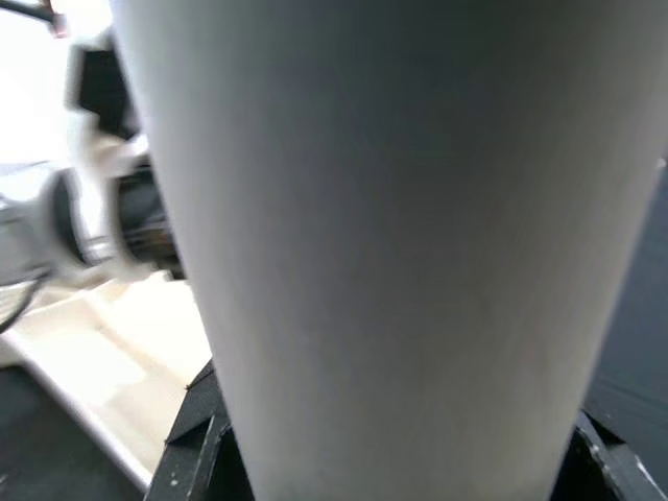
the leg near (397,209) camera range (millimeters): 40
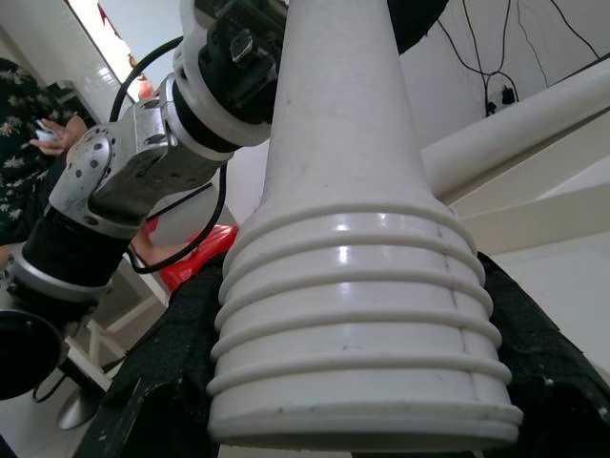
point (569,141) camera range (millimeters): 284
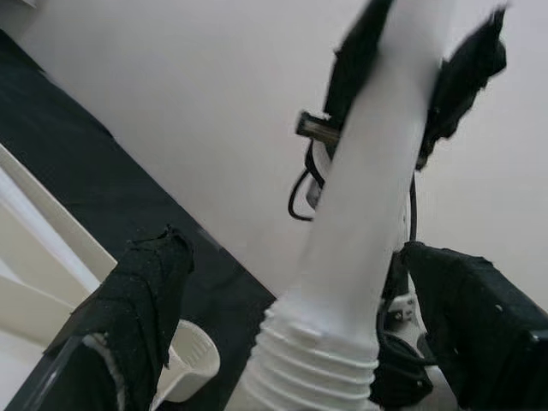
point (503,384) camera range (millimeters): 65
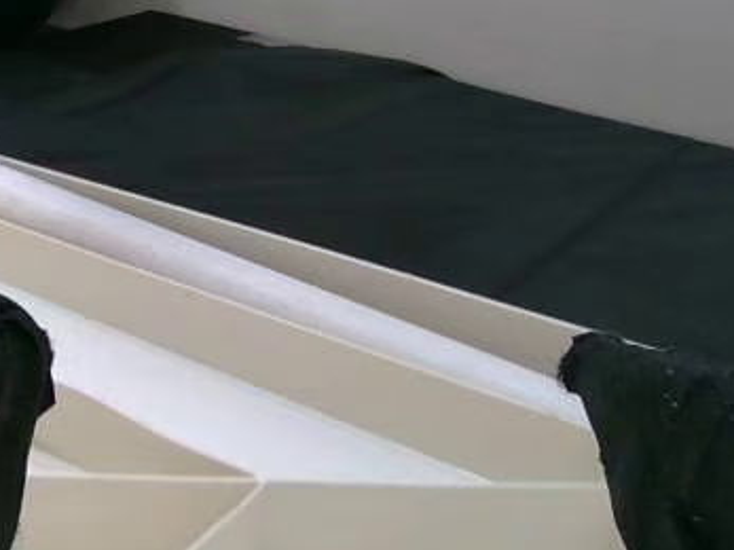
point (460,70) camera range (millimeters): 692
